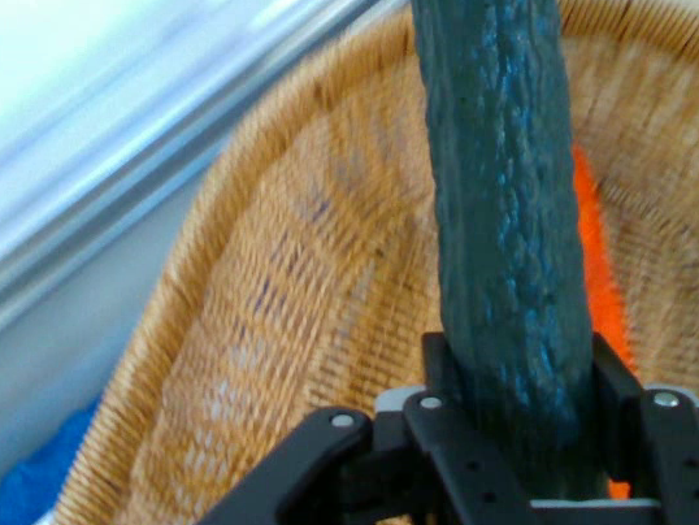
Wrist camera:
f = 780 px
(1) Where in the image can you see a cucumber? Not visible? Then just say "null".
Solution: (500,191)
